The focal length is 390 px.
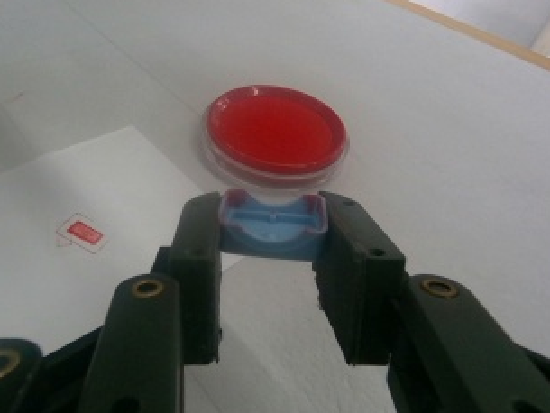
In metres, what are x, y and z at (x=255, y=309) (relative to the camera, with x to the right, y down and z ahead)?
(-0.008, 0.039, 0.149)

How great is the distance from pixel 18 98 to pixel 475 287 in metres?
0.256

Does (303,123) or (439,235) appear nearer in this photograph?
(439,235)

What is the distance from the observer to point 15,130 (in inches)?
7.62

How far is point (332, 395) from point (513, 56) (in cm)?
35.2

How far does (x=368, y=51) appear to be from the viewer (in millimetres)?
328

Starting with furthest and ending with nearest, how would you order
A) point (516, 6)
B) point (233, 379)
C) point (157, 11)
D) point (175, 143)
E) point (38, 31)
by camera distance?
1. point (516, 6)
2. point (157, 11)
3. point (38, 31)
4. point (175, 143)
5. point (233, 379)

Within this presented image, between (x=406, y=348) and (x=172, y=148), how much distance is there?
0.544 feet

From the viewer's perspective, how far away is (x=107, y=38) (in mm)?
278

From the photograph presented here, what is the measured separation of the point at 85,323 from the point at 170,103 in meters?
0.145

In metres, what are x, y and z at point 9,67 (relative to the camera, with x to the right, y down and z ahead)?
(-0.169, -0.089, 0.232)

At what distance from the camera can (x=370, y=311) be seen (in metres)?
0.073

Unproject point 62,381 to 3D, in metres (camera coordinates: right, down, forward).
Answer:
(-0.033, 0.028, 0.058)

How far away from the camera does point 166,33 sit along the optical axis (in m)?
0.298

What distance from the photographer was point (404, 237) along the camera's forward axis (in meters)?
0.190

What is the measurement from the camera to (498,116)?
0.933 feet

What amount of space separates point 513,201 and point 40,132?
255 millimetres

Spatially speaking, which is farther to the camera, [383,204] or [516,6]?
[516,6]

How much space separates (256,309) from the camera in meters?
0.149

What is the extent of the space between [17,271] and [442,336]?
147 mm

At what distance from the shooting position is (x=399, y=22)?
382 millimetres

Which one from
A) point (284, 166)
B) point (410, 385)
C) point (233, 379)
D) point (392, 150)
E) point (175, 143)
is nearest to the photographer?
point (410, 385)

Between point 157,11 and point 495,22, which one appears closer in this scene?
point 157,11
